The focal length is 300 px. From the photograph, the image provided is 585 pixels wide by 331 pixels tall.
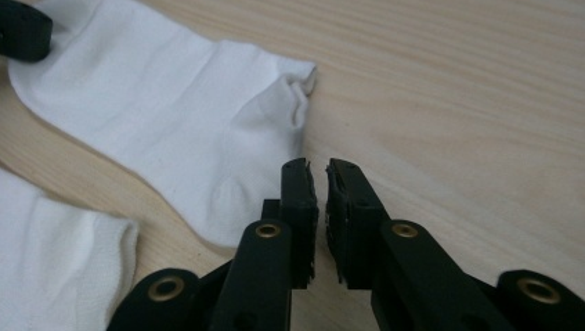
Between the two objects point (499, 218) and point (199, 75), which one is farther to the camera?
point (199, 75)

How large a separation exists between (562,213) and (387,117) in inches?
2.91

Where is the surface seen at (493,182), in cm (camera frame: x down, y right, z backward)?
(0.7, 7.9, -11.9)

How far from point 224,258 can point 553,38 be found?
18.8cm

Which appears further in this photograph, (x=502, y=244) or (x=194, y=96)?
(x=194, y=96)

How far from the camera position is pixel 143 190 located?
12.8 cm

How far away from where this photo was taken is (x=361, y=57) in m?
0.153

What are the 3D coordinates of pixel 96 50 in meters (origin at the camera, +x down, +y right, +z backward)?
(-0.065, -0.112, -0.169)

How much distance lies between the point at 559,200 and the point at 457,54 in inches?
3.13

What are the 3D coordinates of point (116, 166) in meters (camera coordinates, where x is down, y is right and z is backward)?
(0.001, -0.079, -0.134)

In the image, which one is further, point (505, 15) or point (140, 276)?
point (505, 15)

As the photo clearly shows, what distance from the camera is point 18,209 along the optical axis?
0.400 ft

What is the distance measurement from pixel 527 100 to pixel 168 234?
166mm

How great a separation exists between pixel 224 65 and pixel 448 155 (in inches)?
4.40

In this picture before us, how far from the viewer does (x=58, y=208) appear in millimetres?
118

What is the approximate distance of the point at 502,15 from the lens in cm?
16.0

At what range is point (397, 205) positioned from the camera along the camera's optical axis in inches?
4.61

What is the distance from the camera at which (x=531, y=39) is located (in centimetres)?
15.1

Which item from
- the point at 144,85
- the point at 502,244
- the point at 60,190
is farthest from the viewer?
the point at 144,85

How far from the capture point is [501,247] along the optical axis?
0.108m

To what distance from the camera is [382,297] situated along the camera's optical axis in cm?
7.0

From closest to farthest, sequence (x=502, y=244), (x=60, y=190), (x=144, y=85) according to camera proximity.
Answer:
(x=502, y=244) → (x=60, y=190) → (x=144, y=85)

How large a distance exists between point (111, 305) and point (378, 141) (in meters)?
0.122
